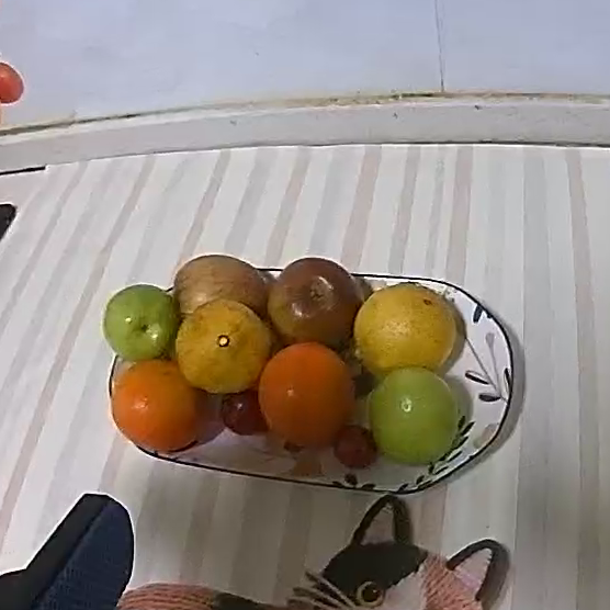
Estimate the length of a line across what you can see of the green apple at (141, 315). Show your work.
Physical size ≈ 5.0 cm
Opposite edges: (141, 284), (141, 360)
Size in the image = 360 − 284 = 76 px
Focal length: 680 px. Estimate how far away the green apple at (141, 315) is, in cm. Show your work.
Depth = focal length × physical size ÷ size in the image = 680 × 5.0 ÷ 76 = 44.7 cm
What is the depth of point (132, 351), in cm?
42.5
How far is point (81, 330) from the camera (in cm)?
51.6
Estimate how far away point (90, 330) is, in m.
0.515
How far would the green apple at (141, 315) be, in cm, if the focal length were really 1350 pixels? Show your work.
Depth = focal length × physical size ÷ size in the image = 1350 × 5.0 ÷ 76 = 88.8 cm
